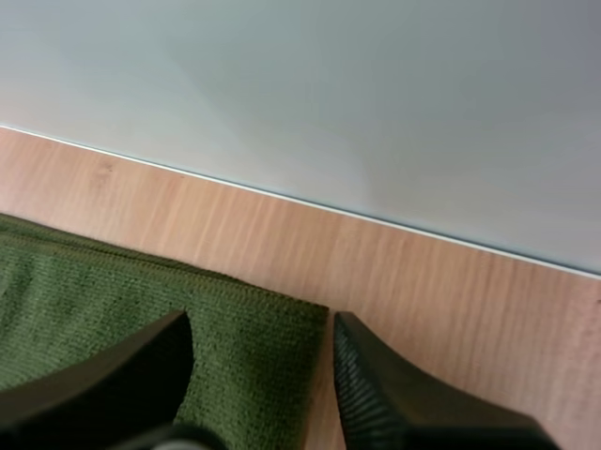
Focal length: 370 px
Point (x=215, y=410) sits 0.136 meters from the camera.
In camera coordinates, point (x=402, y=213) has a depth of 0.135 meters.
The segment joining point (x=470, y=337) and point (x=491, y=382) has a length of 0.015 meters.
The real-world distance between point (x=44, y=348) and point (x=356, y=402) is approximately 0.150 meters.
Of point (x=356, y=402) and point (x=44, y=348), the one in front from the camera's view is point (x=356, y=402).
